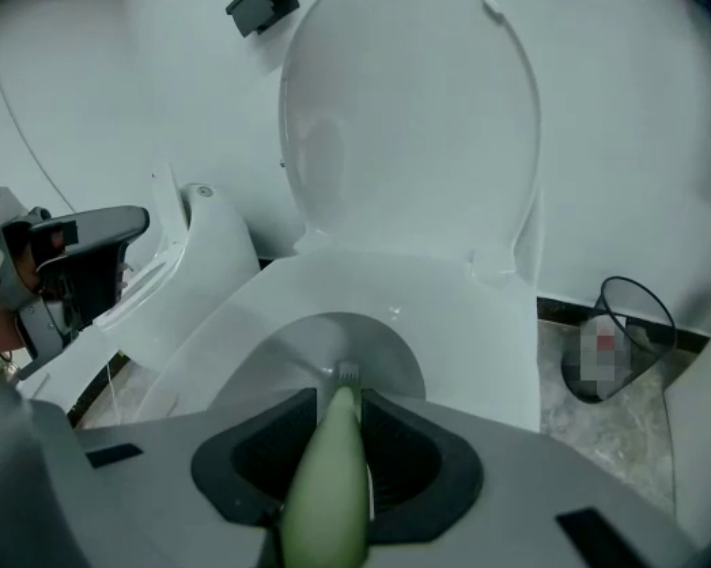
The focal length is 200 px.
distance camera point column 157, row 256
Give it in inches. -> 25.5 inches, roughly.
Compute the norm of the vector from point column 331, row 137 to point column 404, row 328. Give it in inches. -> About 10.9 inches.
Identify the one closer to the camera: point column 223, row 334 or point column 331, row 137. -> The nearer one is point column 223, row 334.
